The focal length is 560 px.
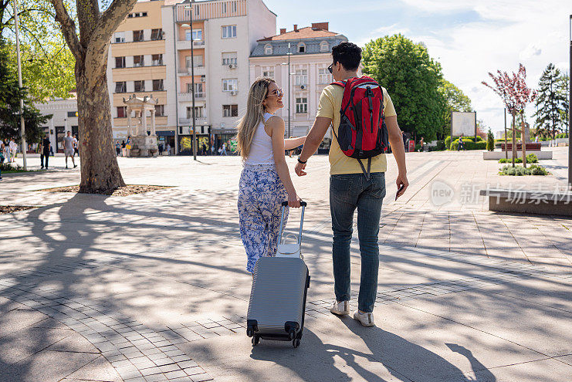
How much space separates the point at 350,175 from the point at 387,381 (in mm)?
1452

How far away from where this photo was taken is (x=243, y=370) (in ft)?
10.8

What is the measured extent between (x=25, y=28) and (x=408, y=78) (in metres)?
40.1

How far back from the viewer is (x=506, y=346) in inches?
143

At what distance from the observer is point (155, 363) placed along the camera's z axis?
3.42 m

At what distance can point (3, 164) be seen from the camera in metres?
26.8

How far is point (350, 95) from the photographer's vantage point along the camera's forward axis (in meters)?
3.87

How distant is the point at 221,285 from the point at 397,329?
1885 mm

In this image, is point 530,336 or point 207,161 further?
point 207,161

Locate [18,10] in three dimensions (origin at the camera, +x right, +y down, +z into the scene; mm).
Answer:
(-12751, -8626, 26934)

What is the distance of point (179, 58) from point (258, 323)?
66.1 m

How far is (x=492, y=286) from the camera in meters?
5.09

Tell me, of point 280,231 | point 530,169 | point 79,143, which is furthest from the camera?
point 530,169

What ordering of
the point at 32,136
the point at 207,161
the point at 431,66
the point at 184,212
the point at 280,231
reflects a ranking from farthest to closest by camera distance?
the point at 431,66 → the point at 207,161 → the point at 32,136 → the point at 184,212 → the point at 280,231

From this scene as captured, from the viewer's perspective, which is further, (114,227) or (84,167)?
(84,167)

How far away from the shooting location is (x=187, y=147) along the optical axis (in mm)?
64798

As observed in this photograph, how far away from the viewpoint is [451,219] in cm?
942

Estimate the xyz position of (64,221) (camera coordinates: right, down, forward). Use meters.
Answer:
(-3.86, 0.54, 9.80)

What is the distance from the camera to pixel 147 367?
335 cm

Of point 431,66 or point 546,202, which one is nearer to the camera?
point 546,202

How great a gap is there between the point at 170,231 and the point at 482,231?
15.4 ft

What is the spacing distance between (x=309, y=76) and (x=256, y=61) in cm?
642

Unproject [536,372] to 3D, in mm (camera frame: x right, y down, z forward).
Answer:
(1441, 1045, 3202)
